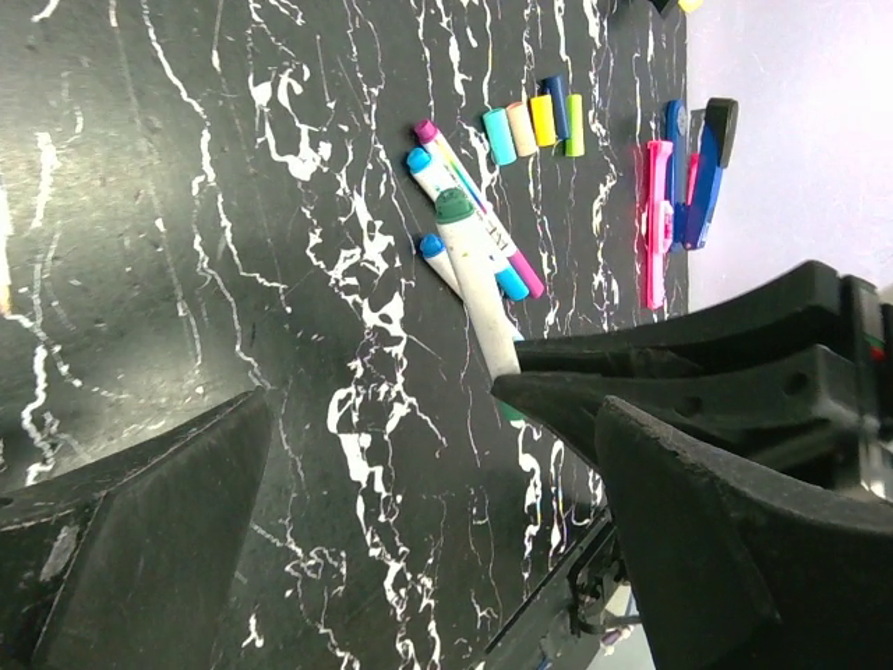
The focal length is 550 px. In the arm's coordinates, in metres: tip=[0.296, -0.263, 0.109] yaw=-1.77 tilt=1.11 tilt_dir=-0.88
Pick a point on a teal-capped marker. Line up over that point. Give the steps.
Teal-capped marker: pixel (494, 119)
Where the gripper would land: (237, 373)
Offset right in the image ≈ 0.158 m
Offset up in the image ≈ 0.128 m
Image right, in the arm's axes = (cos(yaw), sin(yaw)) = (cos(-1.77), sin(-1.77)) = (-0.198, -0.980)
Image up, in the arm's axes = (-sin(yaw), cos(yaw)) = (0.980, -0.198)
Move = offset right * image right + offset up * image up = 0.158 * (-0.198, -0.980) + 0.128 * (0.980, -0.198) = (0.094, -0.180) m
Target = tip + move = (0.296, -0.263) + (0.094, -0.180) = (0.390, -0.443) m
Length of the move = sqrt(0.094^2 + (-0.180)^2) = 0.203 m
Already lined up (within 0.02 m)? 0.203 >= 0.02, so no
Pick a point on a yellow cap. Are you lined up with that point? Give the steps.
Yellow cap: pixel (540, 105)
Where the gripper would land: (237, 373)
Offset right in the image ≈ 0.209 m
Offset up in the image ≈ 0.147 m
Image right, in the arm's axes = (cos(yaw), sin(yaw)) = (cos(-1.77), sin(-1.77)) = (-0.198, -0.980)
Image up, in the arm's axes = (-sin(yaw), cos(yaw)) = (0.980, -0.198)
Move = offset right * image right + offset up * image up = 0.209 * (-0.198, -0.980) + 0.147 * (0.980, -0.198) = (0.103, -0.234) m
Target = tip + move = (0.296, -0.263) + (0.103, -0.234) = (0.399, -0.497) m
Length of the move = sqrt(0.103^2 + (-0.234)^2) = 0.256 m
Lined up (within 0.02 m)? 0.256 >= 0.02, so no
